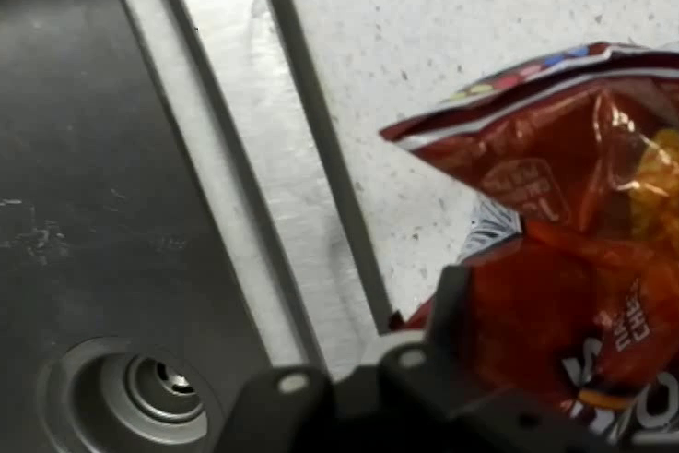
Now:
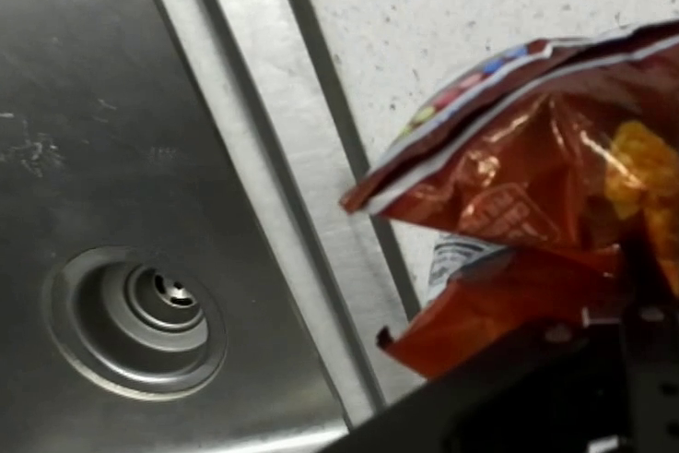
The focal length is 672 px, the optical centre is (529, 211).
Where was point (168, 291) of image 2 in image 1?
[170, 378]
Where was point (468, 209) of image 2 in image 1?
moved
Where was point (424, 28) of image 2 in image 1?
hidden
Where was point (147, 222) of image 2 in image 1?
[152, 314]
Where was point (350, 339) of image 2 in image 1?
out of view
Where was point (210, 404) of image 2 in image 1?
out of view
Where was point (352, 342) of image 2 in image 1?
out of view
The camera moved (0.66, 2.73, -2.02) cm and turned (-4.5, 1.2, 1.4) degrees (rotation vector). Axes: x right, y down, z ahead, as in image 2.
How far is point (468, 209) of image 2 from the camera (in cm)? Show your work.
Match in image 1: it moved, so can't triangulate
Depth by eye ≈ 14.1 cm
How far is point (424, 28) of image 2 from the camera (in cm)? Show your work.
Match in image 1: hidden, so can't triangulate
Depth by eye ≈ 23.0 cm
